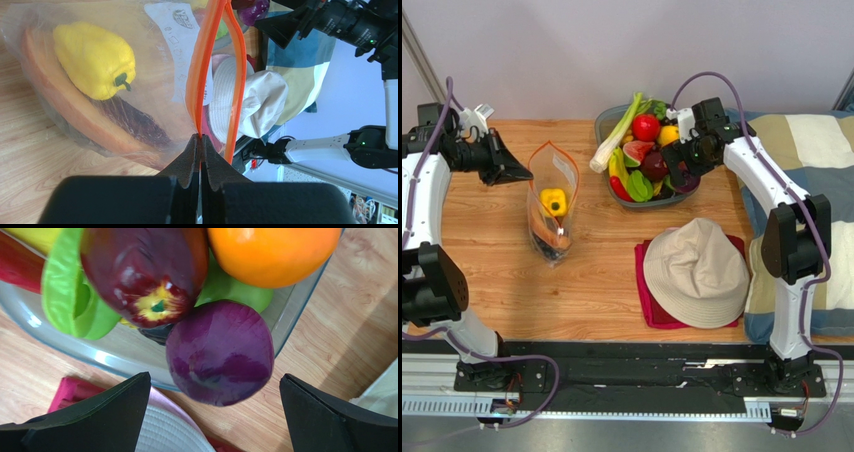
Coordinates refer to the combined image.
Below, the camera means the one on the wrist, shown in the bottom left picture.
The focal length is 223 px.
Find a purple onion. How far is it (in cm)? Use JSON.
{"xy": [220, 359], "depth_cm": 13.5}
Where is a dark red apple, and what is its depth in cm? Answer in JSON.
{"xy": [141, 275], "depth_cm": 10.7}
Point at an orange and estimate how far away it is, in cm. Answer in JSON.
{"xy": [271, 248], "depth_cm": 12.0}
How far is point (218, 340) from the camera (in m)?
0.136
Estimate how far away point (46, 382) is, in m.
0.283
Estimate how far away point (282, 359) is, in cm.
26.8
